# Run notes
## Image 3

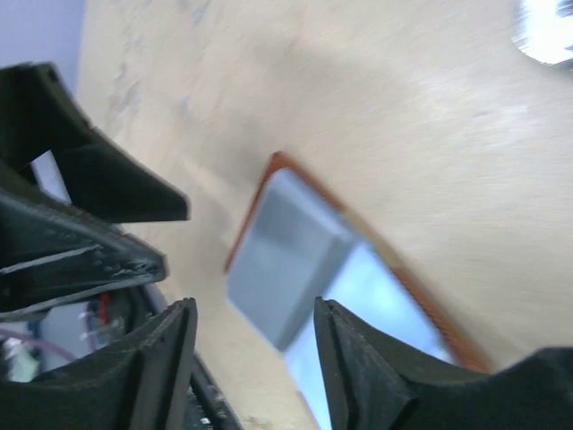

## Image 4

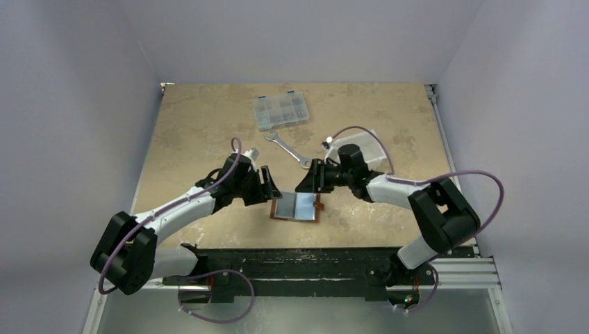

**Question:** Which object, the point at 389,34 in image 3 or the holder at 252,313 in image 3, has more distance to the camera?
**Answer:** holder at 252,313 in image 3

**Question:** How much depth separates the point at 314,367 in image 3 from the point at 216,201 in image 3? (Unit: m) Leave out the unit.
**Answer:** 0.088

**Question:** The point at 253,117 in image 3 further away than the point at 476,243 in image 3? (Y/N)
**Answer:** Y

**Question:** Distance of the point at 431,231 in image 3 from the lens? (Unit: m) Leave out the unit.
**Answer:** 0.172

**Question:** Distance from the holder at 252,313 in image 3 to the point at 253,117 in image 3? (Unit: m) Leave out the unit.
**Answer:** 0.128

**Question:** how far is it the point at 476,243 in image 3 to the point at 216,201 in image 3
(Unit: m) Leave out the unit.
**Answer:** 0.190

